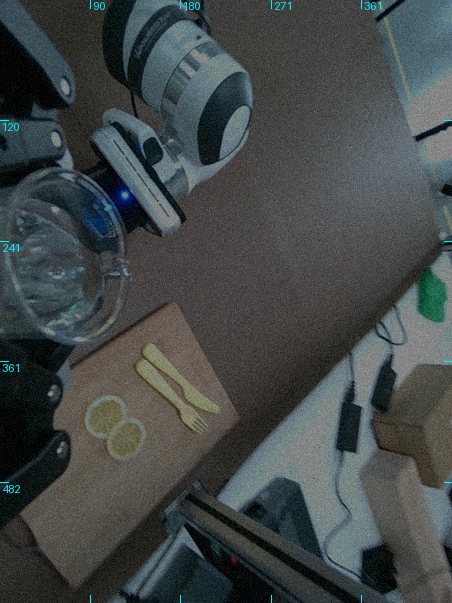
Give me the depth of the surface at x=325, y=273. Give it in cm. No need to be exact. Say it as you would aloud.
eighty-five centimetres
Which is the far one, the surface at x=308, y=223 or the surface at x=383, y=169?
the surface at x=383, y=169
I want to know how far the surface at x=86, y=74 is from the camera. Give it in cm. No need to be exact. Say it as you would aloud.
fifty-five centimetres
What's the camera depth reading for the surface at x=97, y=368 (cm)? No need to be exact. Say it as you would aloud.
fifty centimetres
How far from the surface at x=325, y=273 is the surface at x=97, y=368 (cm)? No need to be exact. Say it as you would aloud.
fifty-six centimetres
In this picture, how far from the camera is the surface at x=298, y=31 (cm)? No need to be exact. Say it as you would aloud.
eighty-eight centimetres
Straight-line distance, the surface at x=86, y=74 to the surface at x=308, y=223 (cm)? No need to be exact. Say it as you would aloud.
fifty-two centimetres
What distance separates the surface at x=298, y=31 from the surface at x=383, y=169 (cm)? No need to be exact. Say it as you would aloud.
forty-three centimetres
